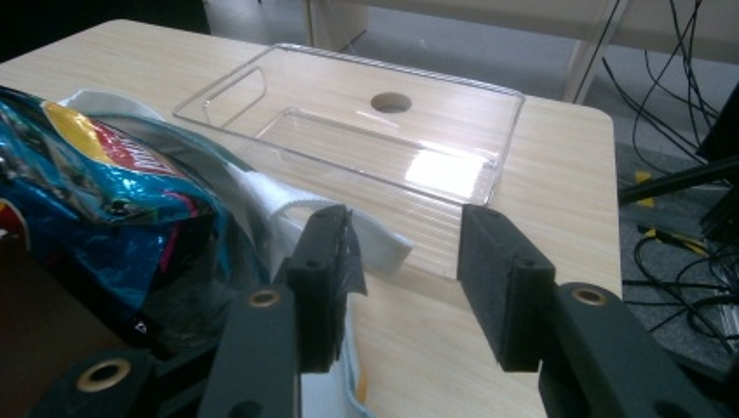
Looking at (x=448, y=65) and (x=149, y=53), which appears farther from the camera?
(x=448, y=65)

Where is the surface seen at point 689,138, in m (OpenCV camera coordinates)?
(1.262, -0.282, 1.483)

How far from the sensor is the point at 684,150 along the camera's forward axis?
4.713ft

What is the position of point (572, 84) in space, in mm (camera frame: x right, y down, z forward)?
(832, -514, 1543)

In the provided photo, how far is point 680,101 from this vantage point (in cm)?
166.3

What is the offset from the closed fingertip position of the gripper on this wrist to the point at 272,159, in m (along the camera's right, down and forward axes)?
(-0.084, -0.046, 0.183)

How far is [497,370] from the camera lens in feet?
0.78

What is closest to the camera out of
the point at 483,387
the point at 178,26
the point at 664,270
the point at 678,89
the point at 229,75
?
the point at 483,387

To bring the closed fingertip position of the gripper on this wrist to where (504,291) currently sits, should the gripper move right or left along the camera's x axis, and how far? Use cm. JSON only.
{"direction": "right", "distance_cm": 1.8}

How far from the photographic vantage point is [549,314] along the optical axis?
0.07 meters

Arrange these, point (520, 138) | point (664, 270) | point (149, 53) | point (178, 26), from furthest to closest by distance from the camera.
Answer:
1. point (178, 26)
2. point (664, 270)
3. point (149, 53)
4. point (520, 138)

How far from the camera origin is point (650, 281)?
1.04m

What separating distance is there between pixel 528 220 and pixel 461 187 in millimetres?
67

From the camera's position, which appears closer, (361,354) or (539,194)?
(361,354)

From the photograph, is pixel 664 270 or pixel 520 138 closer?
pixel 520 138

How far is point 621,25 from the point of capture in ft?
4.17

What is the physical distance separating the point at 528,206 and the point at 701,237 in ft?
3.87

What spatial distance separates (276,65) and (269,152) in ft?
0.52

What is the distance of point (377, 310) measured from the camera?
0.27 m

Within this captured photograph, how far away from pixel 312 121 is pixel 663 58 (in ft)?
7.05

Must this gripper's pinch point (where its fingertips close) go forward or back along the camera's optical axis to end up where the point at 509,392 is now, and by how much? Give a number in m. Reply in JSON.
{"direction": "forward", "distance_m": 0.116}

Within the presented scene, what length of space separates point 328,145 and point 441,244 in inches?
6.66

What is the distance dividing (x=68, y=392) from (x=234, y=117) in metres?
0.43

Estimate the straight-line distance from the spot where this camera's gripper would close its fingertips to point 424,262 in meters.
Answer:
0.19

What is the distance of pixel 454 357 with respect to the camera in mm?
243

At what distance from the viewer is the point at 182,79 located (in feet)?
1.66

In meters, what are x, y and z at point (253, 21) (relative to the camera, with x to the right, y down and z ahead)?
(-0.691, -1.129, 2.261)
